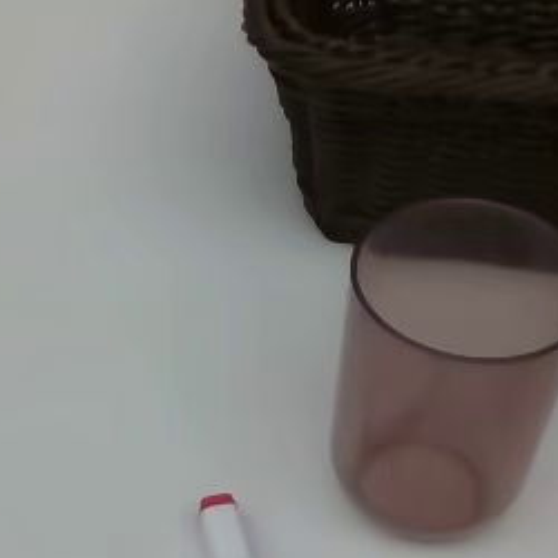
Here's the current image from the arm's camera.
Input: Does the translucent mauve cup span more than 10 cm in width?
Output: no
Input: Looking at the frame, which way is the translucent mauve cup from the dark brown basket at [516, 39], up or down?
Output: down
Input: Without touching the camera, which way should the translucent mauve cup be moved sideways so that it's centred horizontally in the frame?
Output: left
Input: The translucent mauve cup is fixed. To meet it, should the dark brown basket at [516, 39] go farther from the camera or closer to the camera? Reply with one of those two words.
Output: closer
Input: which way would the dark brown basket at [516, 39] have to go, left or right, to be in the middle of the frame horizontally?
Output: left
